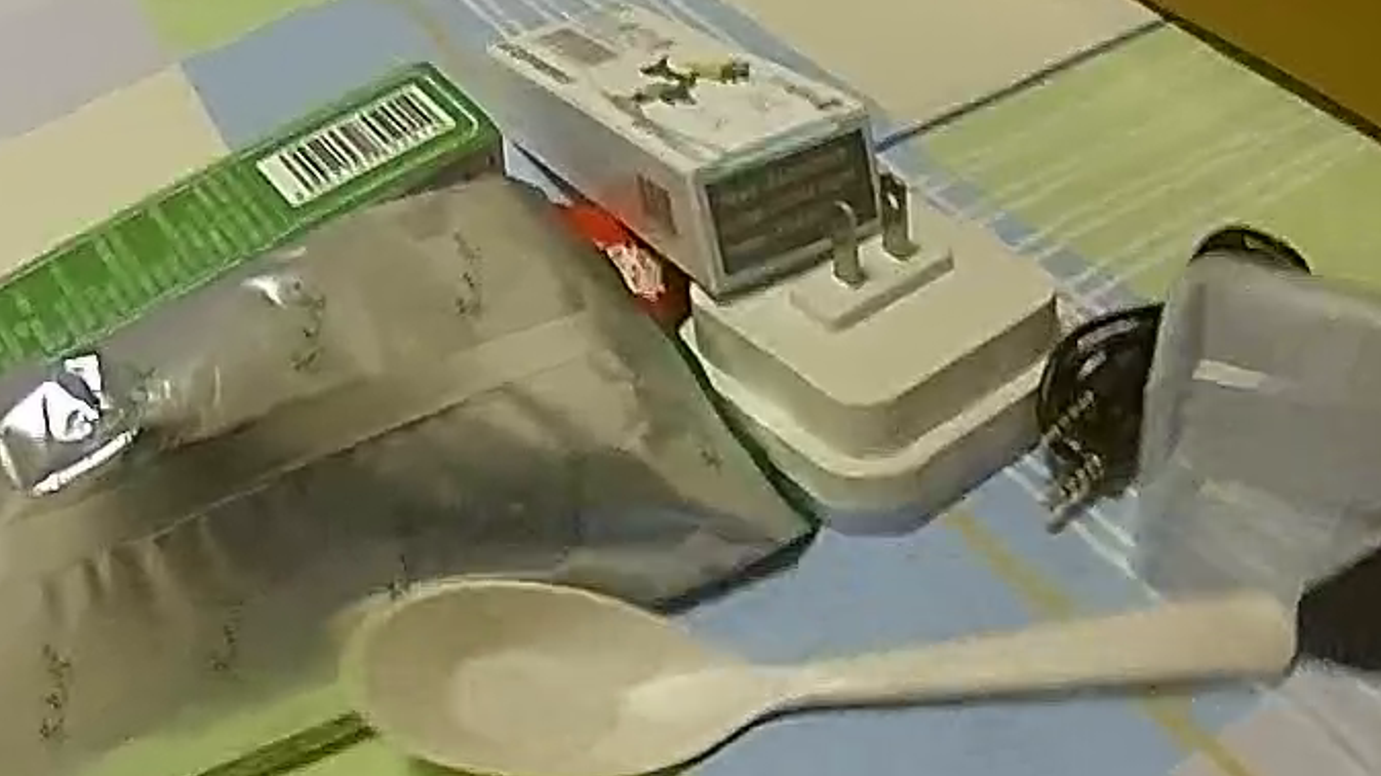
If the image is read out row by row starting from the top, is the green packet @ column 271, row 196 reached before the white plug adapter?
yes
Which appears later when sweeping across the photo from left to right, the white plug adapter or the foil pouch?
the white plug adapter
